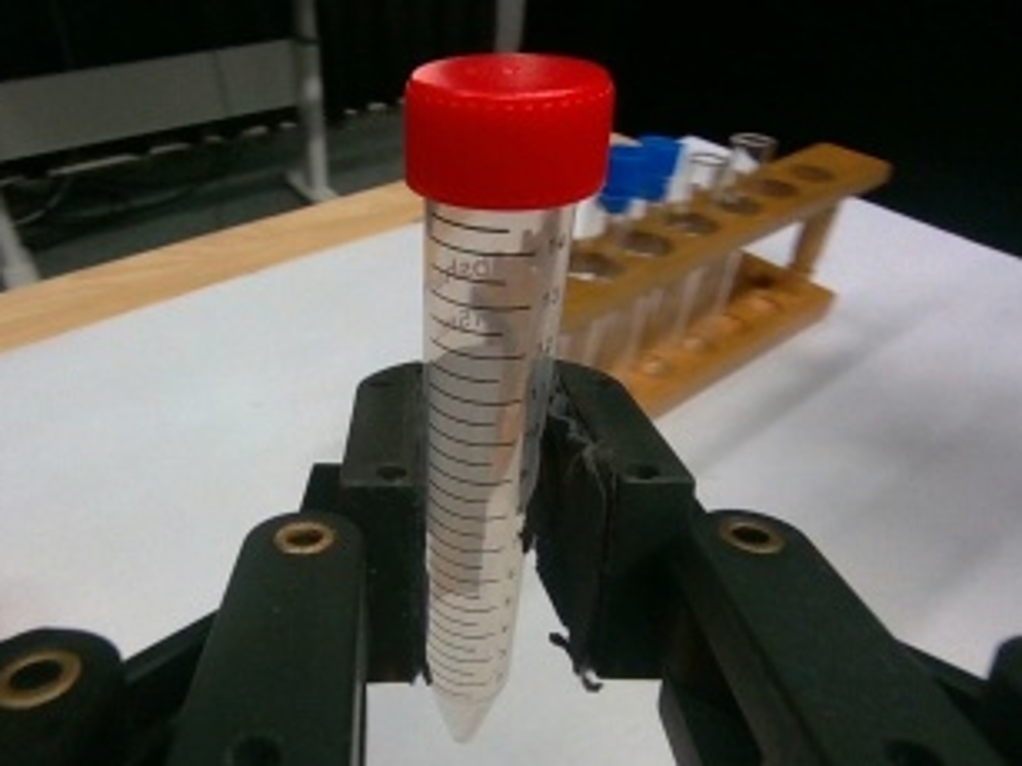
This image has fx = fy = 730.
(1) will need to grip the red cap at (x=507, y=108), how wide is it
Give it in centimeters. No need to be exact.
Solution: Roughly 2 centimeters.
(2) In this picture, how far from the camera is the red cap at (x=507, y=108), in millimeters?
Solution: Its depth is about 59 millimeters.
